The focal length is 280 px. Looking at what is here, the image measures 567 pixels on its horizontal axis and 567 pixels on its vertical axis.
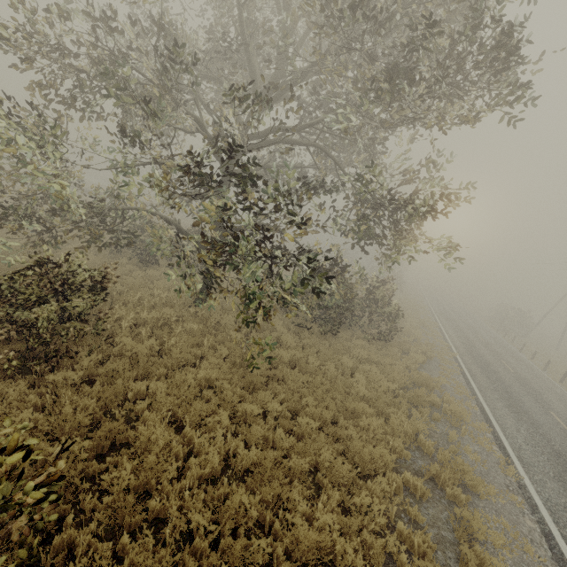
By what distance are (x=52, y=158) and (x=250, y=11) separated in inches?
402

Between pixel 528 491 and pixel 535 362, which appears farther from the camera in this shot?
pixel 535 362

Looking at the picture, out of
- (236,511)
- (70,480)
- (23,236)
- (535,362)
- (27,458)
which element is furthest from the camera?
(535,362)

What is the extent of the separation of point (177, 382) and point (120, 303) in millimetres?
4127

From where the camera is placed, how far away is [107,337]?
772cm

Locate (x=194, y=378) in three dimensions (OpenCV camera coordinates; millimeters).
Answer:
(-2489, 2663, 7926)

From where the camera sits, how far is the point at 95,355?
680 centimetres

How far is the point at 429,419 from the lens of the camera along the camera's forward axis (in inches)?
390

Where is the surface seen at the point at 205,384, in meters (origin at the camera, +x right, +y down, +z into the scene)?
(-2.17, 2.84, 7.93)

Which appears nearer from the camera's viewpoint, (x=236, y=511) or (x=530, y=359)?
(x=236, y=511)

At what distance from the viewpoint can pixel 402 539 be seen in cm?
545

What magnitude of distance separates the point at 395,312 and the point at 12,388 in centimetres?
1512

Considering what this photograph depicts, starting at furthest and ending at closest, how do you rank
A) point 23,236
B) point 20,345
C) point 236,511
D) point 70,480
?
point 23,236
point 20,345
point 236,511
point 70,480

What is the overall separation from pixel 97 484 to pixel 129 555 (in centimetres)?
151

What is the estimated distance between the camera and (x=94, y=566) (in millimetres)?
3637

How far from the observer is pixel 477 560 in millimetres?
5277

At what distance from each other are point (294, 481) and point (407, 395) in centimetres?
674

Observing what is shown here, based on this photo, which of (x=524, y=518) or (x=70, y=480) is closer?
(x=70, y=480)

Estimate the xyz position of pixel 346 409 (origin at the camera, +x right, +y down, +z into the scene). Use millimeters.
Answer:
(2067, 4119, 9250)

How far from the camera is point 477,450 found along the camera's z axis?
913cm

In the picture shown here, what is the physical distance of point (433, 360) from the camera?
16.5 m

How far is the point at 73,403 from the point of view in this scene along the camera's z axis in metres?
5.74

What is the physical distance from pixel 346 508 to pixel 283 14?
1268 centimetres
